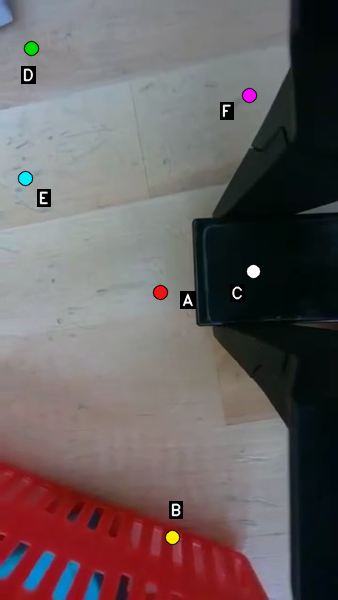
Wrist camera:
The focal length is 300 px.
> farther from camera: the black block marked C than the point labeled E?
No
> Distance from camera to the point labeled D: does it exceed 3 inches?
Yes
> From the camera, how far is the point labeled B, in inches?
4.1
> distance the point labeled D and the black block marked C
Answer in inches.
4.5
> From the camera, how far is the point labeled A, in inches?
4.2
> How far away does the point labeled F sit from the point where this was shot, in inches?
4.2
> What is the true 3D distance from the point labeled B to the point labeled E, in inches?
5.4
